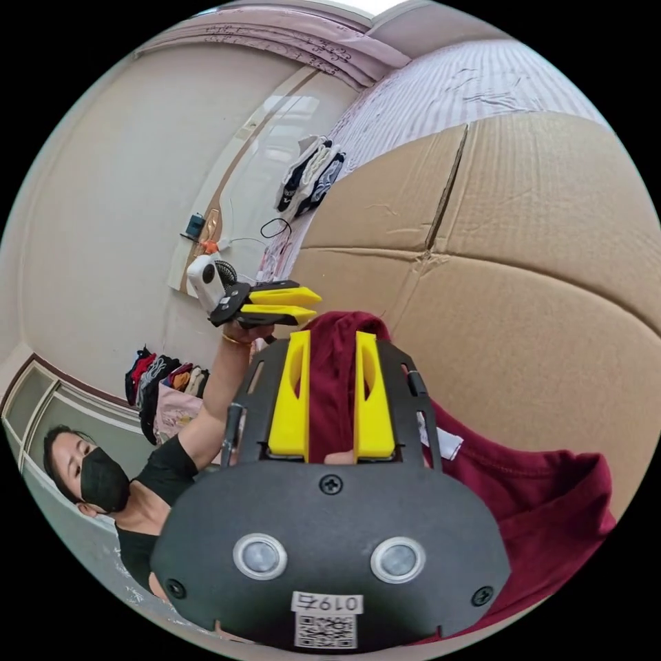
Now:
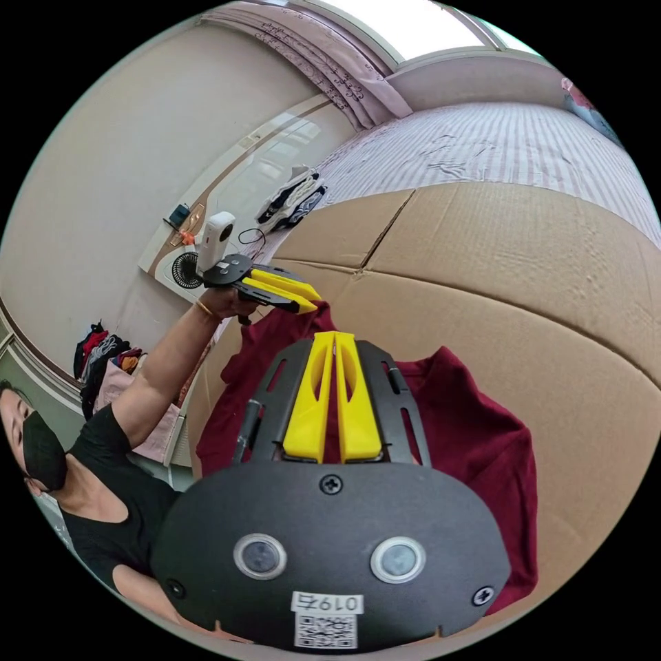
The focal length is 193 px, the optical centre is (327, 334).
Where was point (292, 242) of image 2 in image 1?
[318, 226]
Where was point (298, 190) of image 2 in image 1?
[312, 163]
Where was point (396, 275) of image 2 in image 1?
[494, 261]
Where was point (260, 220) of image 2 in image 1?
[280, 208]
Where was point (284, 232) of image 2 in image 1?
[309, 215]
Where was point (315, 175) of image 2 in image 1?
[328, 143]
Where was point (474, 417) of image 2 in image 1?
moved
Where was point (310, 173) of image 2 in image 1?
[320, 142]
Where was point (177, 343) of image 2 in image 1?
moved
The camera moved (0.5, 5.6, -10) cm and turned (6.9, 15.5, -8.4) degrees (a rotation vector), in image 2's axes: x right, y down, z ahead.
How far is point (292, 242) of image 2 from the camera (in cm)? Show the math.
In image 1: (318, 226)
Lens distortion: too large to triangulate
Depth ~ 56.0 cm
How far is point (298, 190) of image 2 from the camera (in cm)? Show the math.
In image 1: (312, 163)
Lens distortion: too large to triangulate
Depth ~ 62.9 cm
